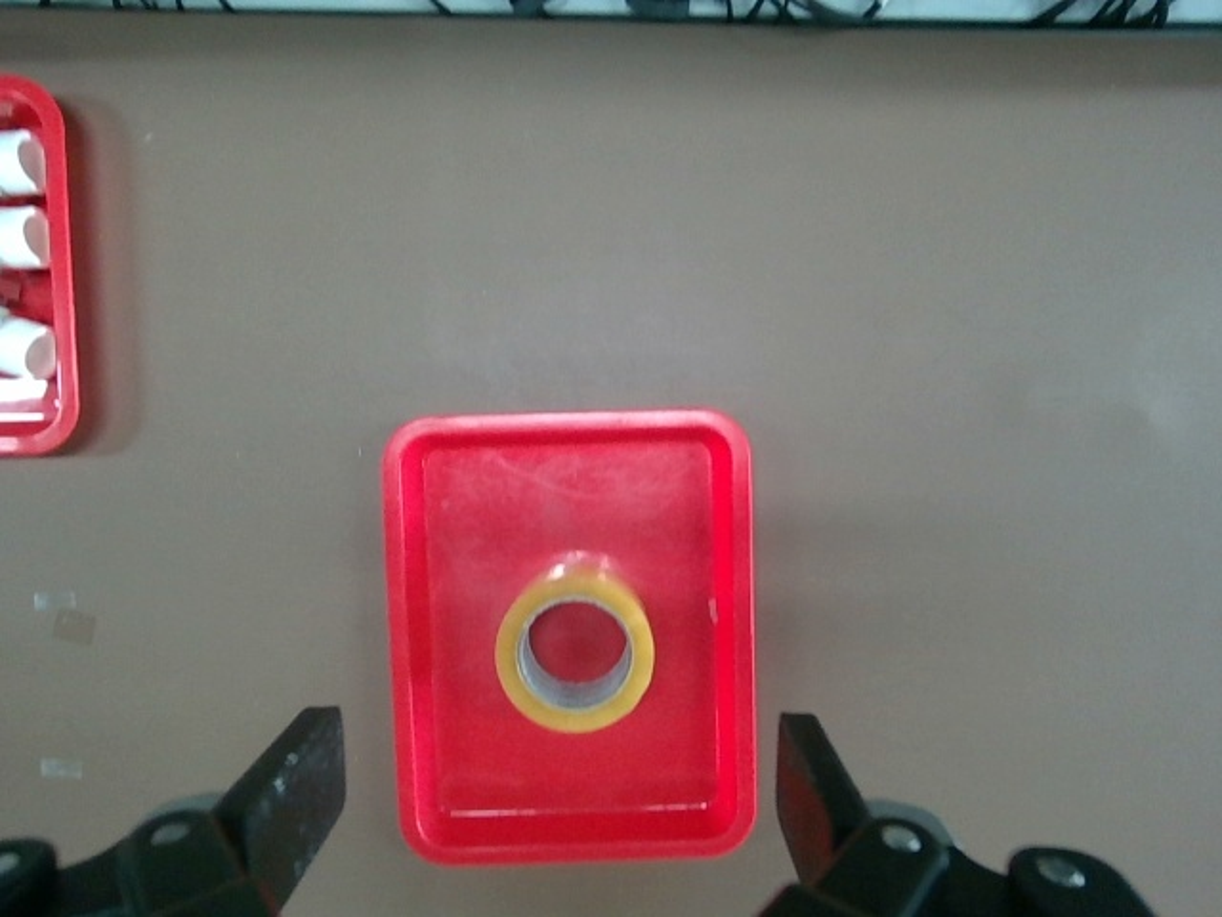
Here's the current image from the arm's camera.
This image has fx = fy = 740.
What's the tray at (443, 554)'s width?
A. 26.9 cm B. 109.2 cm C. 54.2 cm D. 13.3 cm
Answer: A. 26.9 cm
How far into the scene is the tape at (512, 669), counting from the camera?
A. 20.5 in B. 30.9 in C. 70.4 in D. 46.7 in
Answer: A. 20.5 in
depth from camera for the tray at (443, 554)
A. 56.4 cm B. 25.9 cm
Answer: A. 56.4 cm
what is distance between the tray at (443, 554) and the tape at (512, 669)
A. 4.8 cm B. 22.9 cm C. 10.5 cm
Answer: C. 10.5 cm
